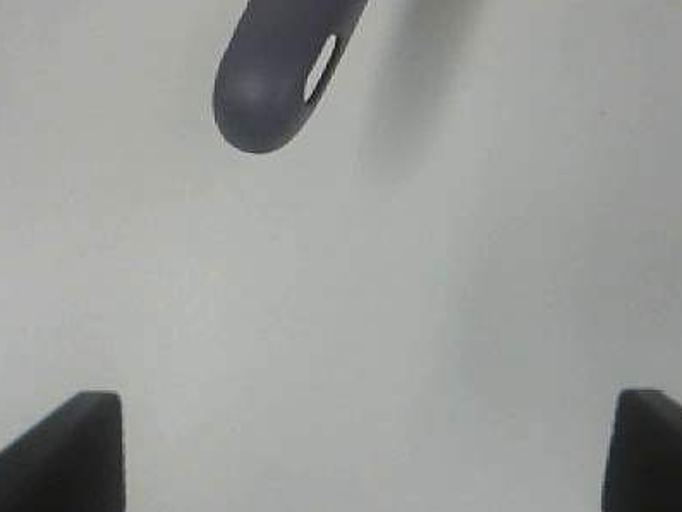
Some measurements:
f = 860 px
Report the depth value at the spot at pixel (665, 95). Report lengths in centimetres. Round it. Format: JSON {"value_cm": 35}
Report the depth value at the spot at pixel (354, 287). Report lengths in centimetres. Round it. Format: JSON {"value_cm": 36}
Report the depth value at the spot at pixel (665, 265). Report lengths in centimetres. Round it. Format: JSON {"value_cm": 35}
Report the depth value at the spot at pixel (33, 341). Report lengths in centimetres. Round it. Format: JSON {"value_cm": 36}
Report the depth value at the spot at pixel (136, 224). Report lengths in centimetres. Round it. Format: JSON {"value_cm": 36}
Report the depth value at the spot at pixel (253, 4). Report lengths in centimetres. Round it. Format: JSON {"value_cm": 24}
